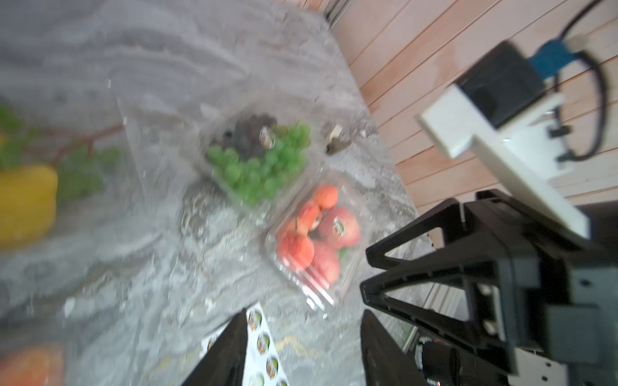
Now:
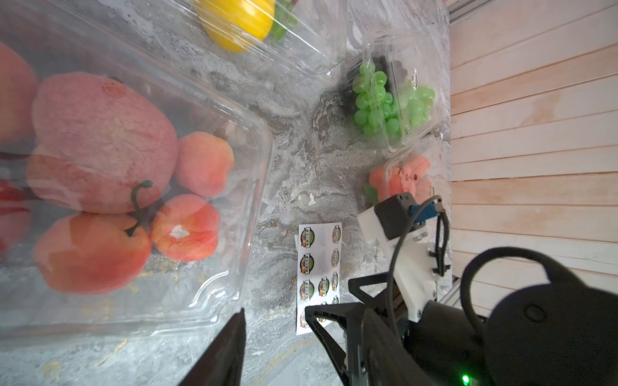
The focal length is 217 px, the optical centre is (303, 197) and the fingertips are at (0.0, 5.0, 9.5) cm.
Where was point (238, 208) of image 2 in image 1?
[111, 376]
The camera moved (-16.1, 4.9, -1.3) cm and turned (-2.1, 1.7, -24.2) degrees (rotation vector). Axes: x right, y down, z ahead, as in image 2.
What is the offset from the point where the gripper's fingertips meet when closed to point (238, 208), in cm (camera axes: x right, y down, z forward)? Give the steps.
Match in image 1: (111, 376)
Lens distortion: small
With the camera's turn undone = (111, 376) rotated by (2.1, -1.7, 24.2) degrees = (48, 273)
Shift in x = 48 - 238 = -190 px
Pixels from centre = 48 - 303 = -255 px
Depth = (focal length * move right - pixels from centre * move ahead) / shift = (217 * (-16.1) - (-255) * (-1.3)) / (-190) = (-3493.7 - 331.5) / (-190) = -3825.2 / (-190) = 20.1 cm
Right of the camera = (x - centre x) * depth / focal length = (238 - 303) * 20.1 / 217 = -6.0 cm
Down from the camera = (y - centre y) * depth / focal length = (208 - 197) * 20.1 / 217 = 1.0 cm
From the fingertips = (right, down, depth) - fingertips = (-6.0, 1.0, 20.1) - (0.0, 5.0, 9.5) = (-6.0, -4.0, 10.6) cm
Is that point where the fingertips would close? no
